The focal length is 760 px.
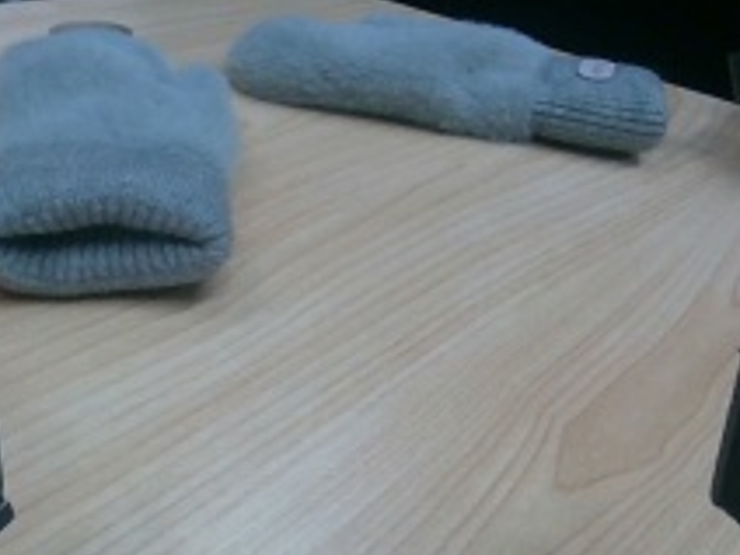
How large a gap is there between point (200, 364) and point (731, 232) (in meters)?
0.236

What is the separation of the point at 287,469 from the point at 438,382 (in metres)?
0.057

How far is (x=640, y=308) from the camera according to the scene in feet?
0.883

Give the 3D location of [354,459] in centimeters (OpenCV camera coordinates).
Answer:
(-0.4, 4.5, 18.8)

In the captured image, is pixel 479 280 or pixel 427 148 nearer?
pixel 479 280

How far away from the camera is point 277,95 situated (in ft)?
1.295

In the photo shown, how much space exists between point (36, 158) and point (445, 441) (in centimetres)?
14.9

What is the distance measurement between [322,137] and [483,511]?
228 millimetres

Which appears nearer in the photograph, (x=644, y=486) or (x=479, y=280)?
(x=644, y=486)

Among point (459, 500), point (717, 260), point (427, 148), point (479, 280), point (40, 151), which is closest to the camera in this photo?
point (459, 500)

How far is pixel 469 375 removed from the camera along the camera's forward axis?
22.4cm

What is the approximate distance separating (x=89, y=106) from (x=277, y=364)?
127 mm

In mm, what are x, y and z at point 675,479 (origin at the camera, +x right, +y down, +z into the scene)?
(77, 52, 199)

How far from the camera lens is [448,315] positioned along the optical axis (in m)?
0.250

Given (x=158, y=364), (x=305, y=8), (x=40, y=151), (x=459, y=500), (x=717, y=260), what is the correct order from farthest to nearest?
(x=305, y=8) > (x=717, y=260) > (x=40, y=151) > (x=158, y=364) > (x=459, y=500)

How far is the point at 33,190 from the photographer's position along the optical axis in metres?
0.212

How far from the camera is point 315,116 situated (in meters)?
0.389

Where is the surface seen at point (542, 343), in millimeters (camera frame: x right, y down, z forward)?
(53, 21, 243)

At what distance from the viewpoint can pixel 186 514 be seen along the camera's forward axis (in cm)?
16.4

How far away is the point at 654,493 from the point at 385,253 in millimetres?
125

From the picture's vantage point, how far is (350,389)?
0.691 feet

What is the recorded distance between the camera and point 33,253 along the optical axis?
22.0cm

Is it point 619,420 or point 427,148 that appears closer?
point 619,420
